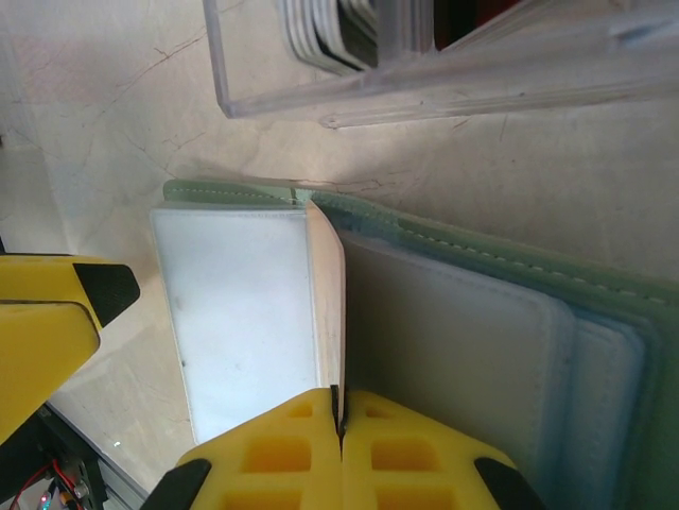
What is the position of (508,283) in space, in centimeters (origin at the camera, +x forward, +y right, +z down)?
(8.2, 3.4, 0.5)

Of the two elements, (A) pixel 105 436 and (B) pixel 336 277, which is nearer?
(B) pixel 336 277

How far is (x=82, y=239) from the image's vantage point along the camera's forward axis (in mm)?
225

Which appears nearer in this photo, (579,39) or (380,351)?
(579,39)

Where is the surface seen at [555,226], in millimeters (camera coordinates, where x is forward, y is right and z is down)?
(81, 43, -6)

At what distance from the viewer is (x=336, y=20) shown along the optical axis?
0.037m

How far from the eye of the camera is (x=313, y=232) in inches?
4.50

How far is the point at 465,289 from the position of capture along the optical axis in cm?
8.6

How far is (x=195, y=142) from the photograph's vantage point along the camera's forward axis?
0.467 ft

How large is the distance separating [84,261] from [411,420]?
0.493ft

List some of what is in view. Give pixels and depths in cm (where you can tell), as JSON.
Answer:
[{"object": "clear plastic tray", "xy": [424, 80]}, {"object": "sleeve", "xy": [239, 319], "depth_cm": 13.7}]

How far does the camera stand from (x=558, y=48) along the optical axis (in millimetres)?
72

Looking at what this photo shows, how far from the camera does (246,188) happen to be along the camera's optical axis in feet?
0.430

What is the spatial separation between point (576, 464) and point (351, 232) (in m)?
0.070

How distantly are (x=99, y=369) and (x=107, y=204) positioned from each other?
0.429 feet

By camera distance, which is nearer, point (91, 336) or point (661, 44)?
point (661, 44)

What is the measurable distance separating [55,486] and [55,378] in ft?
1.255

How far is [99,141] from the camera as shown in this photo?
18.3cm
